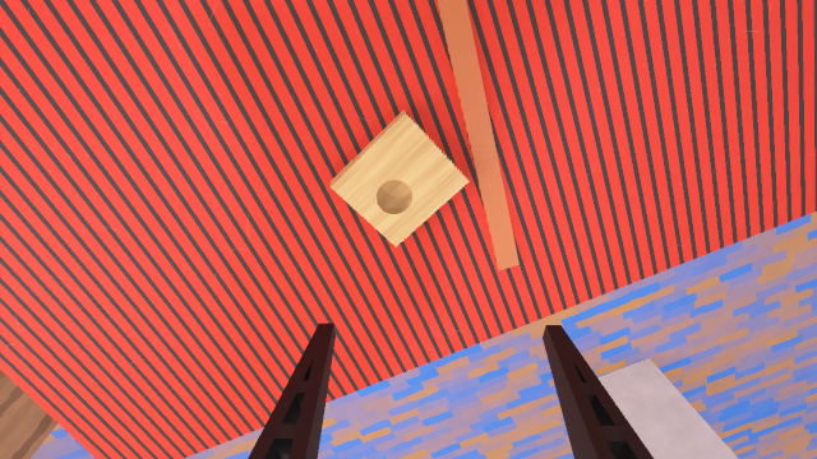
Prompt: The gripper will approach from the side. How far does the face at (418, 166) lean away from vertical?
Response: 90 degrees

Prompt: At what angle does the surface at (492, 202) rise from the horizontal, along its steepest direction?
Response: 1 degree

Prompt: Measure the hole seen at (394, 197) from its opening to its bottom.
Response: 1 centimeter

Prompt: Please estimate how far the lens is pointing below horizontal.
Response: 66 degrees

